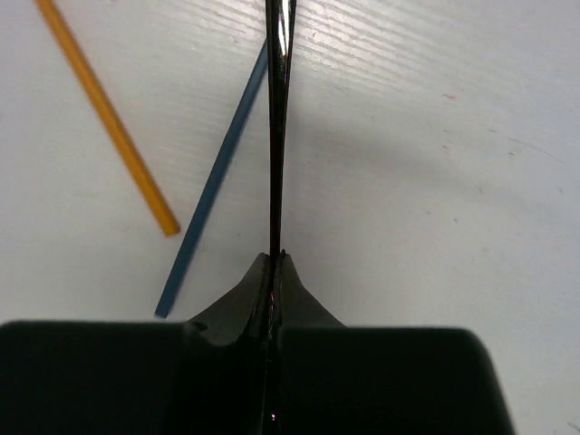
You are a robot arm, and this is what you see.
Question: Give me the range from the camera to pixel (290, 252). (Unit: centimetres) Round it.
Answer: Around 18 cm

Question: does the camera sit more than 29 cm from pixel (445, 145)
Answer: No

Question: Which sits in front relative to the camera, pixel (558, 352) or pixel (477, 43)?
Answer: Pixel (477, 43)

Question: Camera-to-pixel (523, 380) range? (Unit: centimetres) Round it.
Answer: Around 21 cm

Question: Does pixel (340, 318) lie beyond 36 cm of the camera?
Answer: No

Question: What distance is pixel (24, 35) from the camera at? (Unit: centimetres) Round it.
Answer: Around 14 cm

